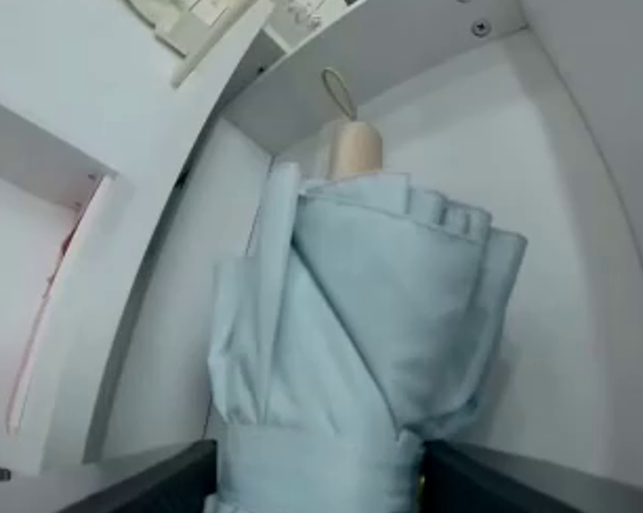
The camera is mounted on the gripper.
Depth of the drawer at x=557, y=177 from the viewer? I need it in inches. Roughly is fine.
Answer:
approx. 5 in
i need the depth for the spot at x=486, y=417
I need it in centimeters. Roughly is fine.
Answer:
approx. 12 cm
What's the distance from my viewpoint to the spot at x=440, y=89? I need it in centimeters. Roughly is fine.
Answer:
approx. 23 cm
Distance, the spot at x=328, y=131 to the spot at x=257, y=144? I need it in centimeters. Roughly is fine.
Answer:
approx. 9 cm
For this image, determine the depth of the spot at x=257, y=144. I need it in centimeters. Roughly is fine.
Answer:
approx. 35 cm
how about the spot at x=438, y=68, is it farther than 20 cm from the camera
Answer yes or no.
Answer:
yes
